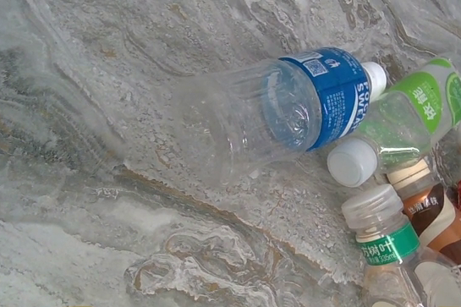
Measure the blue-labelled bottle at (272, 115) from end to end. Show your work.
Actual size ≈ 15.8 cm
Endpoints: (176, 138), (384, 90)
Apparent size = √((384 - 176)² + (138 - 90)²) = 213 px
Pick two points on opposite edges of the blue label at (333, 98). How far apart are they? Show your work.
Actual size ≈ 5.8 cm
Endpoints: (317, 49), (345, 134)
Apparent size = √((345 - 317)² + (134 - 49)²) = 89 px
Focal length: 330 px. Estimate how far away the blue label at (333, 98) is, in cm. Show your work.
Distance from the camera = focal length × actual size / apparent size = 330 × 5.8 / 89 = 21.5 cm
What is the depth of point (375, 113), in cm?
23.6
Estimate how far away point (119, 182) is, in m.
0.198
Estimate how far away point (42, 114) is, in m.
0.186
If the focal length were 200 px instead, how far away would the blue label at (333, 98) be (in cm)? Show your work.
Distance from the camera = focal length × actual size / apparent size = 200 × 5.8 / 89 = 13.0 cm
